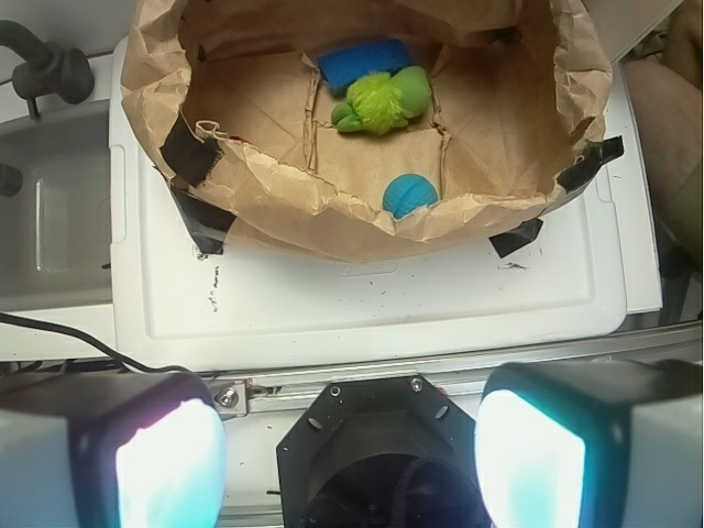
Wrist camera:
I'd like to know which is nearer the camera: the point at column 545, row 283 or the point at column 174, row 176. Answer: the point at column 174, row 176
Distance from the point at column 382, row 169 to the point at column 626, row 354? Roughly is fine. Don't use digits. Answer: twenty-five centimetres
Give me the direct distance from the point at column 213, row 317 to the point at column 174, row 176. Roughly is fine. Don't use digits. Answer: fourteen centimetres
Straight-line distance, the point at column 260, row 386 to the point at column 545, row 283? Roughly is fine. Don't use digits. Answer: twenty-four centimetres
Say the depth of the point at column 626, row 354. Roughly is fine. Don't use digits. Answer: twenty-eight centimetres
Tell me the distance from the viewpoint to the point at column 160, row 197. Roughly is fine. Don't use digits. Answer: thirty centimetres
